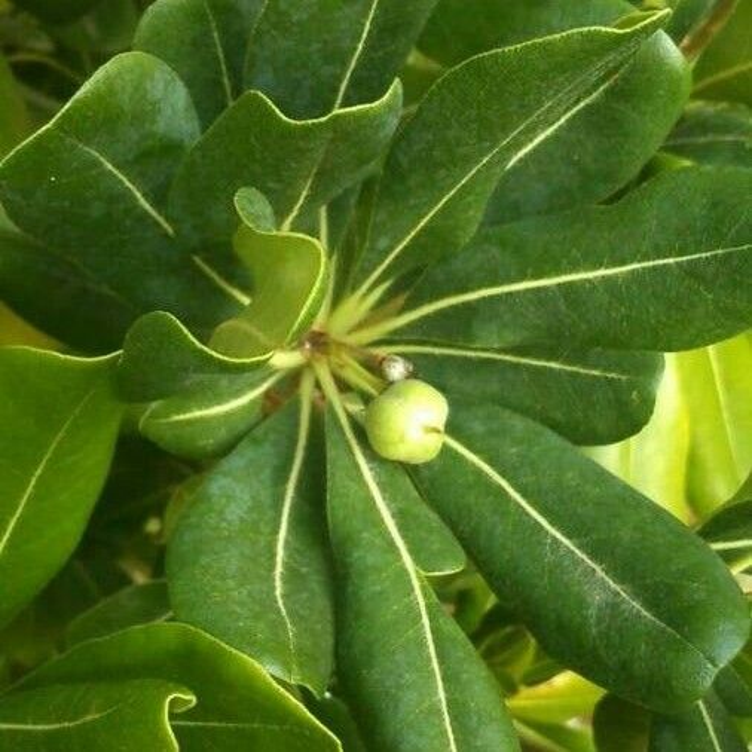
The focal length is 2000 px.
direct distance the green leaf at (482, 138)–the unripe round fruit at (407, 422): 4.0 cm
the unripe round fruit at (407, 422) width: 1.1 cm
the unripe round fruit at (407, 422) range from camera: 27.6 cm
camera range to the green leaf at (482, 138): 26.6 cm
